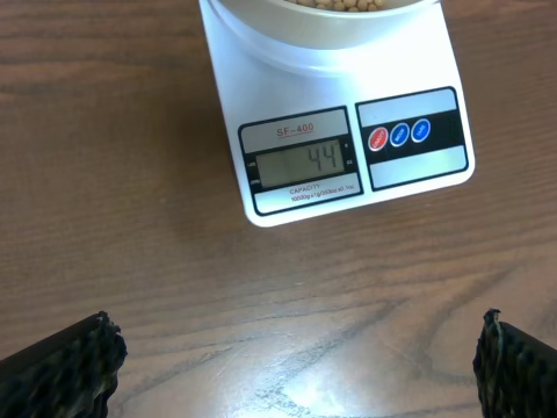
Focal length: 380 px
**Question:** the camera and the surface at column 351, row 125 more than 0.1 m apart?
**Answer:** yes

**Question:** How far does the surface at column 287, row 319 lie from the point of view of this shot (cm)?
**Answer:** 23.6 cm

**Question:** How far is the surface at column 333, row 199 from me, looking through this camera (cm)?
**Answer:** 22.8 cm

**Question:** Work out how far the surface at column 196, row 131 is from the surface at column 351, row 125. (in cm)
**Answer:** 9.7 cm

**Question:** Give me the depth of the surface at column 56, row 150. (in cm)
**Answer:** 23.7 cm

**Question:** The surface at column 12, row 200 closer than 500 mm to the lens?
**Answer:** yes

